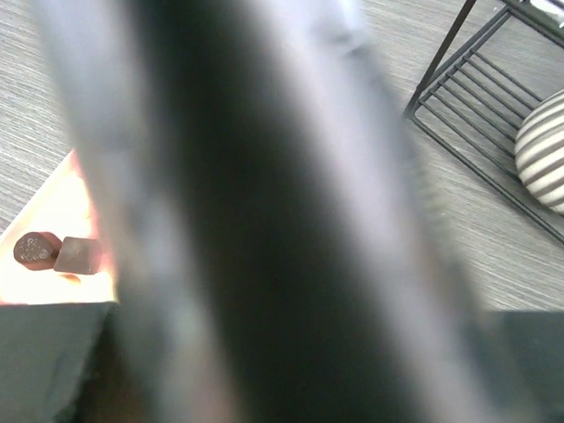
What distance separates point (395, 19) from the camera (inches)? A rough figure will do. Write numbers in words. Fifteen inches.
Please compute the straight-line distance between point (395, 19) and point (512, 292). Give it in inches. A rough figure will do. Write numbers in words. Eleven inches.
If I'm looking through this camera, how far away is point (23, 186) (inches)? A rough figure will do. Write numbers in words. Twelve inches.
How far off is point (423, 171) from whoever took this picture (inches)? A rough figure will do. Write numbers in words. Twelve inches.
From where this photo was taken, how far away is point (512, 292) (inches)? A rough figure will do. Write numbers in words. Eleven inches.
